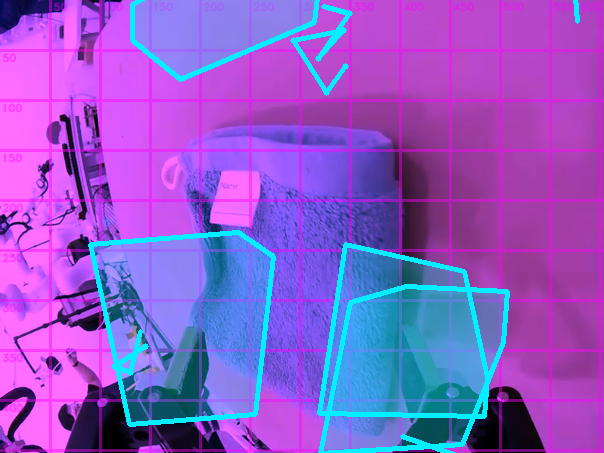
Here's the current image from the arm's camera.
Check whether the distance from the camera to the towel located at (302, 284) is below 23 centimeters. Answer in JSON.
{"value": true}

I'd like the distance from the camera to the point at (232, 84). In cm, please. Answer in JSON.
{"value_cm": 20.4}

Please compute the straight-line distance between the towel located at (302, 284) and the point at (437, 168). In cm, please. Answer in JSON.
{"value_cm": 8.3}

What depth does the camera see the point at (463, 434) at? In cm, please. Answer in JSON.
{"value_cm": 8.3}

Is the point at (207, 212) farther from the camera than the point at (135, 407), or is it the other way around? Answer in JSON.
{"value": "point at (207, 212)"}

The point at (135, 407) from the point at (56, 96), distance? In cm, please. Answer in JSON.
{"value_cm": 400.5}

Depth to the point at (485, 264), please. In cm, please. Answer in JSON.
{"value_cm": 11.8}

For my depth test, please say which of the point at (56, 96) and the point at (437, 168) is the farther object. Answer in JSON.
{"value": "point at (56, 96)"}

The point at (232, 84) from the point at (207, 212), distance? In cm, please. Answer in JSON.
{"value_cm": 8.7}

